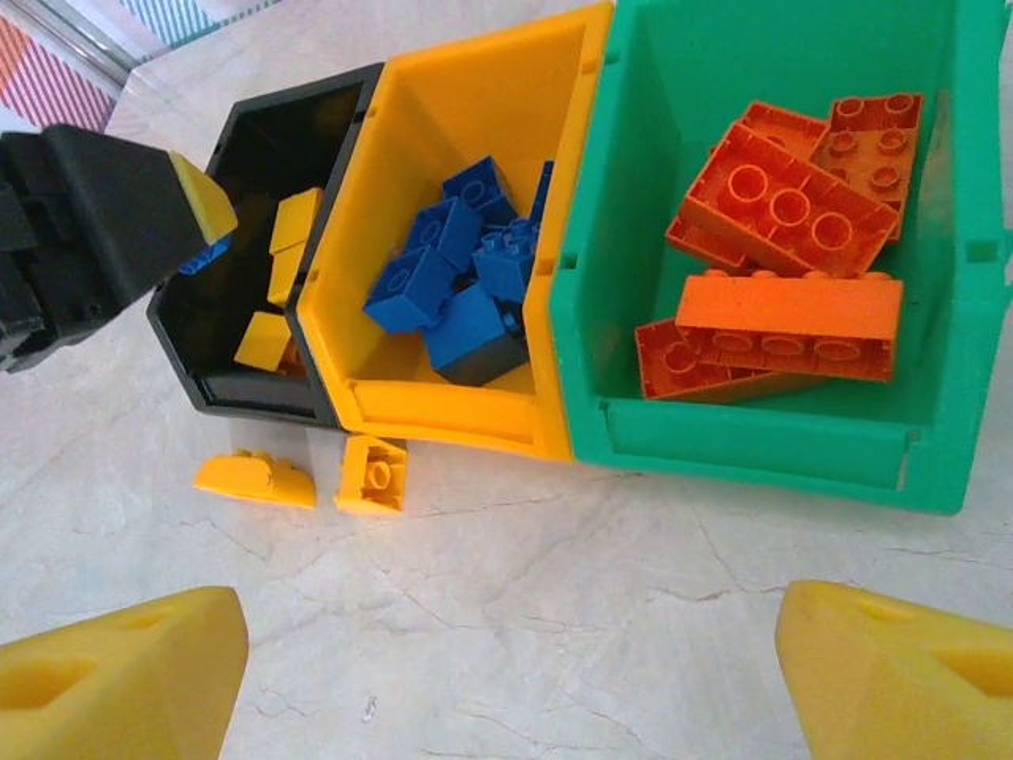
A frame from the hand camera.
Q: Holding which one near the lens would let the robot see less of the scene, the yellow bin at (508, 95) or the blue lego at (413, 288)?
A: the yellow bin
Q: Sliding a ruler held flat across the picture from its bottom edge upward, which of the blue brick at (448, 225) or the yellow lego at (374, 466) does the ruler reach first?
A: the yellow lego
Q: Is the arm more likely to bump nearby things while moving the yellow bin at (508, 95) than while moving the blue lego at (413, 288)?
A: yes
